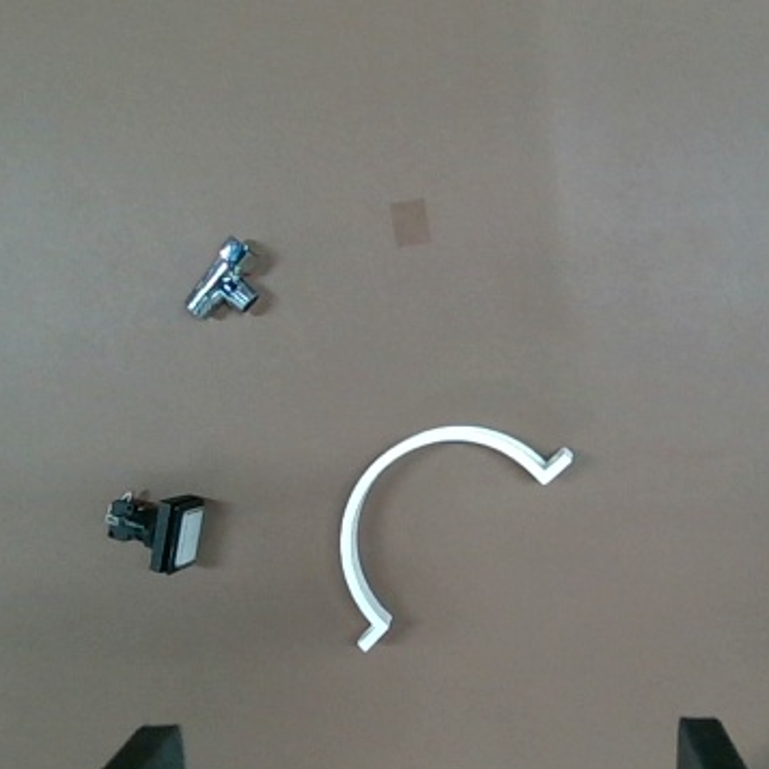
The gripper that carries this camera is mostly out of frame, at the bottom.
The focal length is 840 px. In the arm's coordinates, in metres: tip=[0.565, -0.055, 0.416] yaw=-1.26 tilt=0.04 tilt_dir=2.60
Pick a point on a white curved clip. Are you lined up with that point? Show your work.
White curved clip: at (464, 434)
Going straight down, the gripper lands at: (491, 445)
Error right in the image: about -0.019 m
Error up in the image: about 0.007 m
Image right, in the arm's axes = (cos(yaw), sin(yaw)) = (cos(-1.26), sin(-1.26)) = (0.306, -0.952)
Image up, in the arm's axes = (-sin(yaw), cos(yaw)) = (0.952, 0.306)
Move = error right * image right + error up * image up = -0.019 * (0.306, -0.952) + 0.007 * (0.952, 0.306) = (0.001, 0.020) m
Goal = tip + move = (0.565, -0.055) + (0.001, 0.020) = (0.566, -0.035) m
Length of the move = sqrt(0.001^2 + 0.020^2) = 0.02002 m
Lined up (within 0.02 m)? 0.02002 >= 0.02, so no
